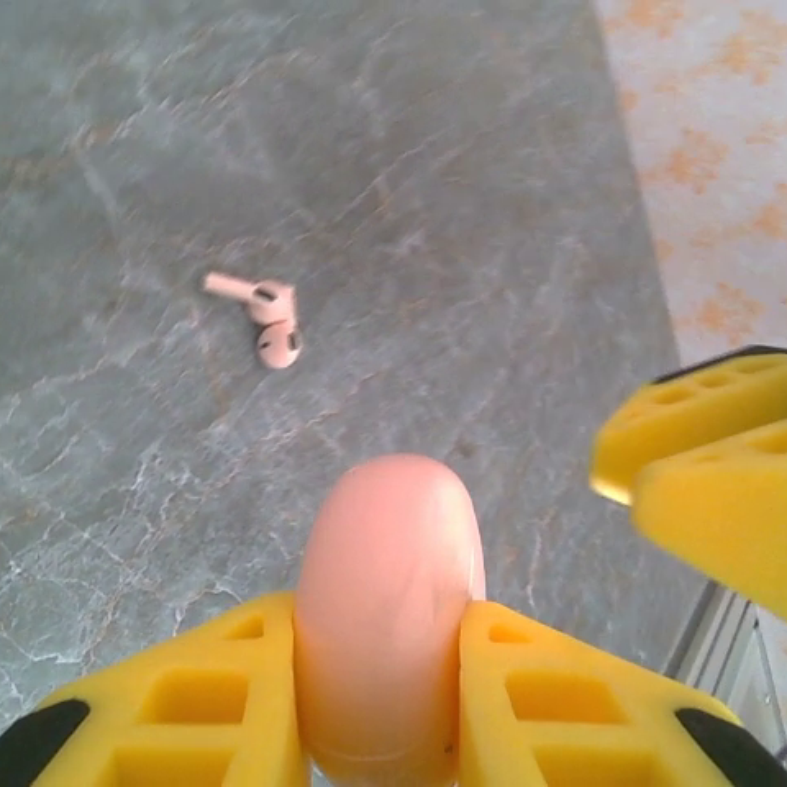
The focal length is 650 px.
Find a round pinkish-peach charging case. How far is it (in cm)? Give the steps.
Position in the image: (391, 592)
Edges: (295, 620), (461, 620)
Apparent span = 461 − 295 = 166 px
Real span ≈ 2.0 cm
Depth = focal length × real span ÷ apparent span = 650 × 2.0 ÷ 166 = 7.8 cm
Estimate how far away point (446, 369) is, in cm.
31.2
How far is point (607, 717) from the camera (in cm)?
6.5
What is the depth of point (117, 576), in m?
0.18
